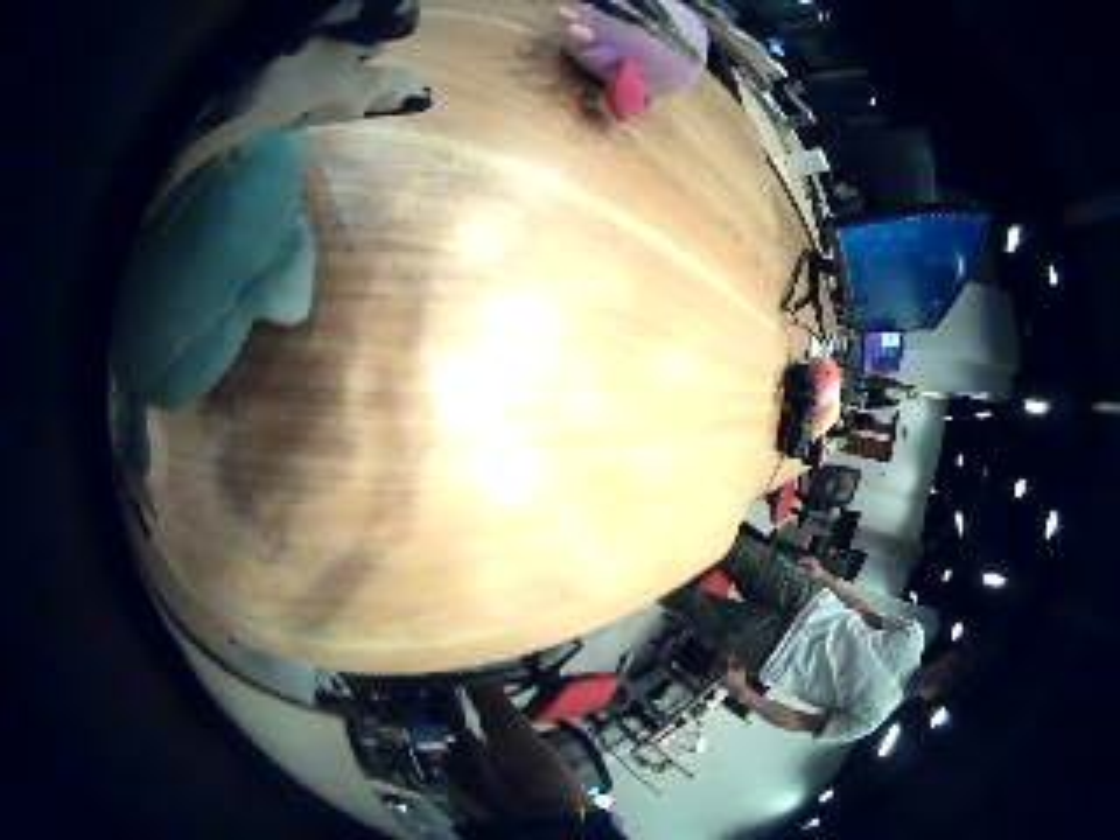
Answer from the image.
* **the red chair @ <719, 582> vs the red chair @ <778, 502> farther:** The red chair @ <778, 502>
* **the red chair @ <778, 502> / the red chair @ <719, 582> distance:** 103.2 cm
